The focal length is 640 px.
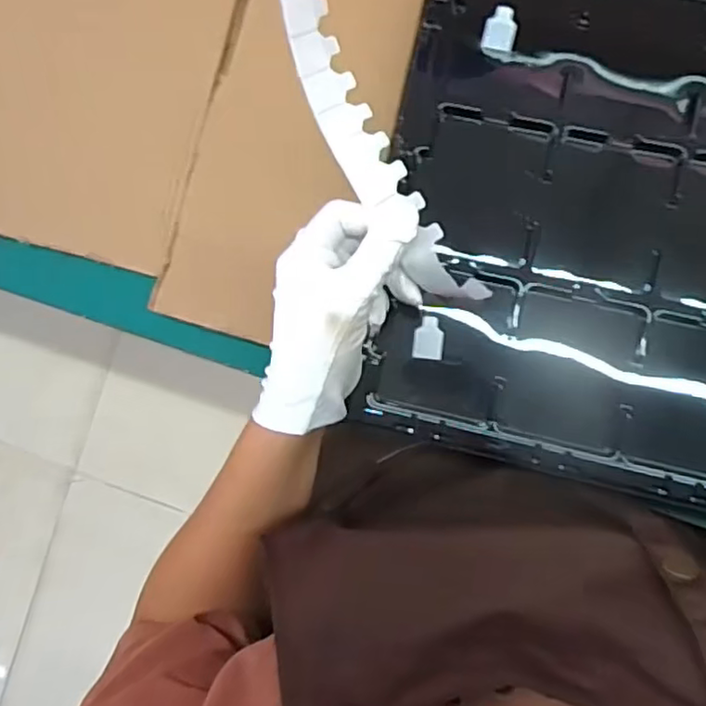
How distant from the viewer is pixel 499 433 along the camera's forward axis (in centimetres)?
42.4

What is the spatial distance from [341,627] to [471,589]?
71 mm

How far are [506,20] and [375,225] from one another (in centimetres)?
19.4

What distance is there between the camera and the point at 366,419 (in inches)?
17.23

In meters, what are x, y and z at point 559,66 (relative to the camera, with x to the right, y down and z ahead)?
(0.142, -0.197, 0.442)

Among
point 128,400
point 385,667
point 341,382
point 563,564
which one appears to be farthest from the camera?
point 128,400

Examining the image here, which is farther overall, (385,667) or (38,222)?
(38,222)

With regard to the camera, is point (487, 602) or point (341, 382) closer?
point (487, 602)

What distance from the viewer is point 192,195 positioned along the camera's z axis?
0.55 m

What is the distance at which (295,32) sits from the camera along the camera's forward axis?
1.129ft

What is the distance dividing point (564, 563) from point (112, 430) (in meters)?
1.17

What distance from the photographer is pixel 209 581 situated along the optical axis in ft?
1.38

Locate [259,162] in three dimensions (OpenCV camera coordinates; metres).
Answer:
(-0.083, -0.168, 0.570)

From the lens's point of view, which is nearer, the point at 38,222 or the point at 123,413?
the point at 38,222

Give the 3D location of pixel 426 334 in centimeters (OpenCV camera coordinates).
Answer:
(5.0, -1.3, 44.1)

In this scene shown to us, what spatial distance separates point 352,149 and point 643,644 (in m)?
0.28

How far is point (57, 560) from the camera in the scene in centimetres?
132.9

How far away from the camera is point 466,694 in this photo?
291mm

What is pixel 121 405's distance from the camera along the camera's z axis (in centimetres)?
134.8

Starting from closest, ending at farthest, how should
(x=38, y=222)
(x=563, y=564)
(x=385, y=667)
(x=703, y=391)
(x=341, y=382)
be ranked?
(x=385, y=667), (x=563, y=564), (x=341, y=382), (x=703, y=391), (x=38, y=222)

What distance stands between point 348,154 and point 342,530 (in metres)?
0.22

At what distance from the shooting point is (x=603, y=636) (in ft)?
0.99

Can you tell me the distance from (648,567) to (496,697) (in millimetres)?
103
